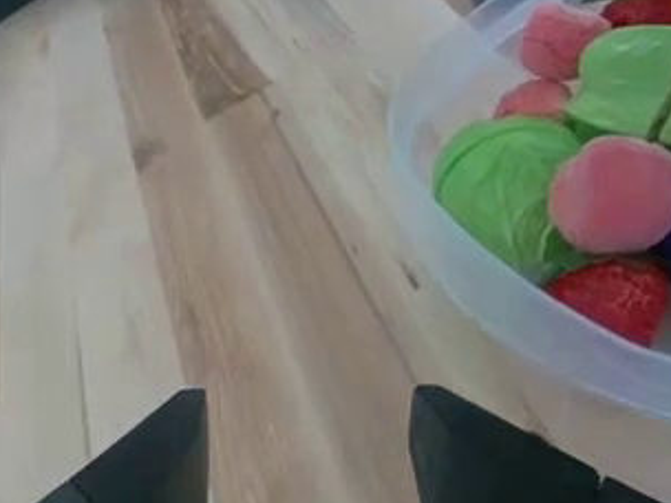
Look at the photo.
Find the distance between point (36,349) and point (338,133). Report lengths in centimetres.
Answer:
16.9
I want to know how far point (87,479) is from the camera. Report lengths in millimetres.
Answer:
70
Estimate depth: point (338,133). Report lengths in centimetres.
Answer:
33.1
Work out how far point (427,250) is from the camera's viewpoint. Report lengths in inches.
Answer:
8.5
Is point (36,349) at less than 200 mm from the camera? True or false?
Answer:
False.
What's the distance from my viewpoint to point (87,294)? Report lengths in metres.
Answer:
0.322
